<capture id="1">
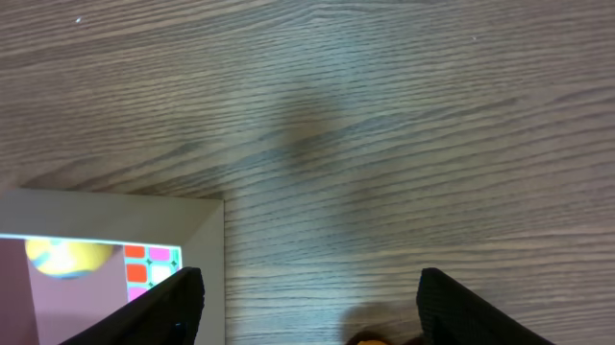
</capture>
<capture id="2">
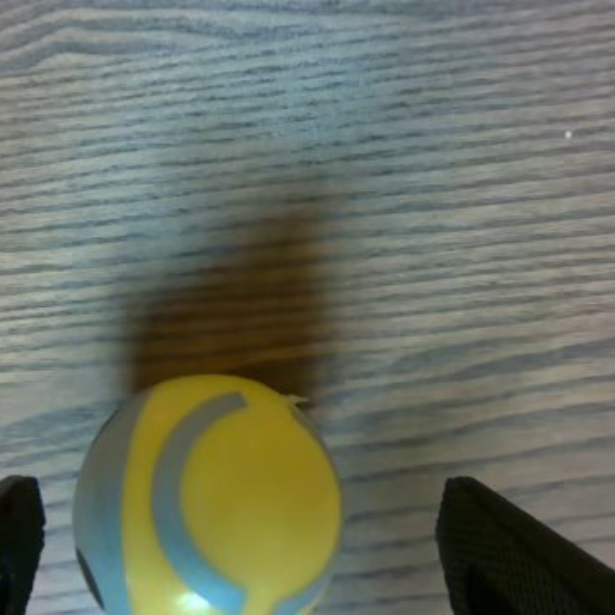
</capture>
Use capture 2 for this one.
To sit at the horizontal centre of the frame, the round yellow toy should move right.
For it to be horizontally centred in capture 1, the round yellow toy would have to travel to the right.
